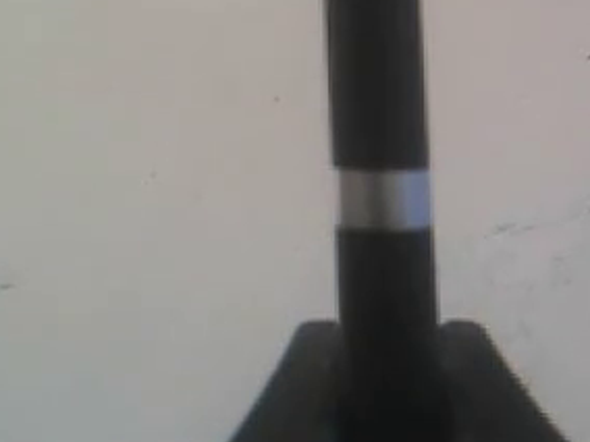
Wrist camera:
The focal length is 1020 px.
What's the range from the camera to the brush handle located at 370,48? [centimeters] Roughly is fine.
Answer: 10 centimeters
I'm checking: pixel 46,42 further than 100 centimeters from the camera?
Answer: no
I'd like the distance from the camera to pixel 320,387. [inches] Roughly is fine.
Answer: 4 inches
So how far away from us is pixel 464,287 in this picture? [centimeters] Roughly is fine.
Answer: 31 centimeters
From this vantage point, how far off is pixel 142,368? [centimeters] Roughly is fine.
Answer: 33 centimeters
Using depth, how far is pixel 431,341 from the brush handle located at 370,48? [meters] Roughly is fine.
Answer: 0.03 meters
